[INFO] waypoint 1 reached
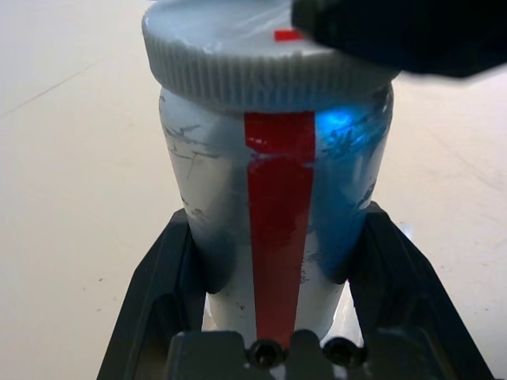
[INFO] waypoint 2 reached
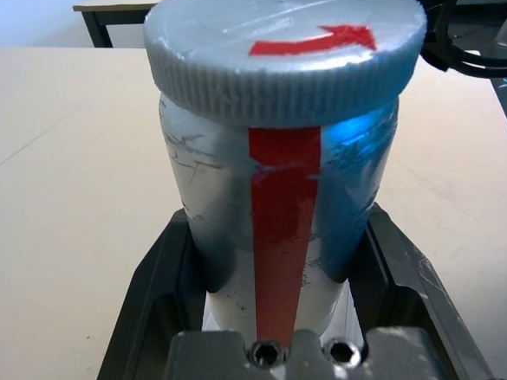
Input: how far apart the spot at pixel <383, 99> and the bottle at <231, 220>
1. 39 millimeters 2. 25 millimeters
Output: 1. 39 millimeters
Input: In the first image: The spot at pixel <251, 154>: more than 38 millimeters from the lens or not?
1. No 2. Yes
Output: 2. Yes
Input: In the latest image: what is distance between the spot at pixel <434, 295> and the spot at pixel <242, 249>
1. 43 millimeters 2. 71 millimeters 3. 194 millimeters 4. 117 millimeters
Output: 1. 43 millimeters
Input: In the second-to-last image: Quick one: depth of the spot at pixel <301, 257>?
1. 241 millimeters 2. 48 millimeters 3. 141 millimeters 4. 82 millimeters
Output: 4. 82 millimeters
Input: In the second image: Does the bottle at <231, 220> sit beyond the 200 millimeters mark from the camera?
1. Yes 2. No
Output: 2. No
